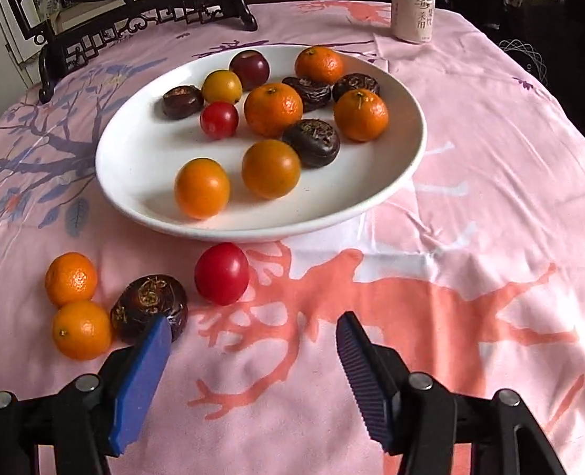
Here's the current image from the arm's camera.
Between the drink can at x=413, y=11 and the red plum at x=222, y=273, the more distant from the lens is the drink can.
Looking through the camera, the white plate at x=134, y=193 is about twenty-one centimetres away.
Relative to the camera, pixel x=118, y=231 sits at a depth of twenty-one centimetres.
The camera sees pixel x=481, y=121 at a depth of twenty-six centimetres.
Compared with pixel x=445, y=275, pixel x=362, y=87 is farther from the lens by seven centimetres.
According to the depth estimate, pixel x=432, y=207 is twenty-one centimetres from the camera.
